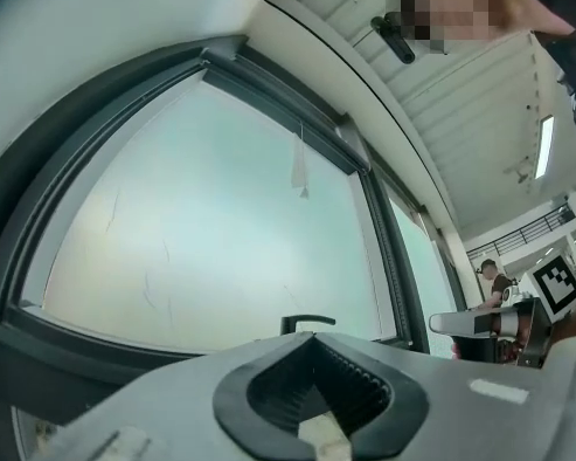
**Question:** which is deeper point (416, 262) or point (224, 192)
**Answer:** Point (416, 262)

**Question:** What is the distance between the camera and point (422, 282)? [centimetres]
**Answer:** 85.3 cm

**Question:** What distance is there between point (344, 284) and point (416, 262)? [centimetres]
**Answer:** 82.1 cm

